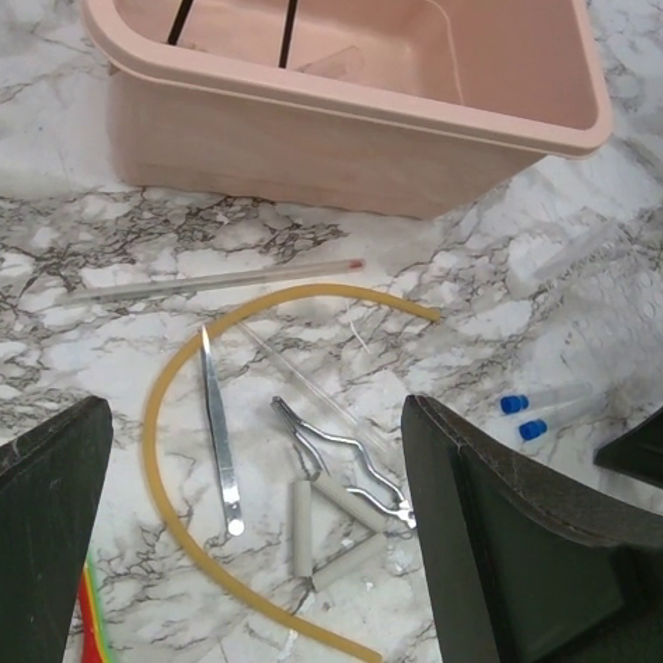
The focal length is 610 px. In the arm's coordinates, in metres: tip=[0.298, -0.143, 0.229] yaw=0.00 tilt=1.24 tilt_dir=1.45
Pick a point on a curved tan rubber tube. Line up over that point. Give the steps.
Curved tan rubber tube: at (314, 290)
Going straight down, the gripper lands at: (139, 491)
Gap right in the picture ≈ 0.104 m
Gap up in the picture ≈ 0.133 m
Picture right, in the arm's axes = (cos(yaw), sin(yaw)) = (cos(0.00), sin(0.00)) = (1.000, 0.000)
Picture up, in the arm's axes = (-sin(yaw), cos(yaw)) = (0.000, 1.000)
Move = gap right × picture right + gap up × picture up = 0.104 × (1.000, 0.000) + 0.133 × (0.000, 1.000) = (0.104, 0.133) m
New position = tip + move = (0.298, -0.143) + (0.104, 0.133) = (0.402, -0.010) m
Distance to move = √(0.104² + 0.133²) = 0.169 m
Lined up already (within 0.02 m)? 0.169 ≥ 0.02, so no
